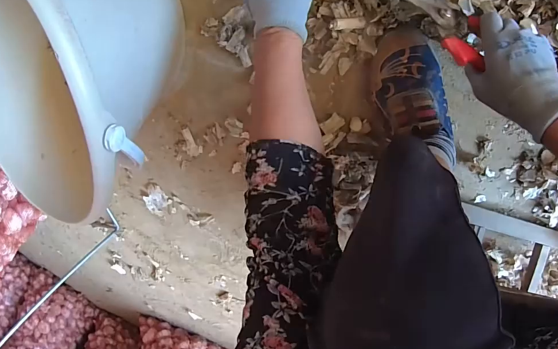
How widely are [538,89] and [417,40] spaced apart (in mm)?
168

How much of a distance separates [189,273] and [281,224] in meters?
0.707

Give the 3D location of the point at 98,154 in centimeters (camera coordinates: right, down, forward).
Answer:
(-17.5, -1.8, 30.7)

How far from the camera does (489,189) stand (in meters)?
0.492

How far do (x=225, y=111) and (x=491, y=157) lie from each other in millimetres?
417

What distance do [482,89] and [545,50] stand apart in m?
0.084

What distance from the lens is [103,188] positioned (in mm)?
343

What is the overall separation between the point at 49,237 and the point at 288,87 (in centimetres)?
129.6

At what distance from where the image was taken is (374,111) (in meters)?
0.488

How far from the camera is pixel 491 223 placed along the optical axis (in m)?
0.501

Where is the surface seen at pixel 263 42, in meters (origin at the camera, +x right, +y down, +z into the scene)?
(-0.019, -0.128, 0.329)

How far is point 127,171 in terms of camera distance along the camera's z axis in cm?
74.1

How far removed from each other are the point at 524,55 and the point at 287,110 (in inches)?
9.17

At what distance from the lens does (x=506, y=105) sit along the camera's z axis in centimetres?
27.6

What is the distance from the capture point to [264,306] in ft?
0.799

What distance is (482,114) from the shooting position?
0.430 meters

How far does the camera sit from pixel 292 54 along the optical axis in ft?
1.065

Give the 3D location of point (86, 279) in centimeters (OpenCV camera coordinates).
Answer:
(-83.4, 42.9, 129.1)
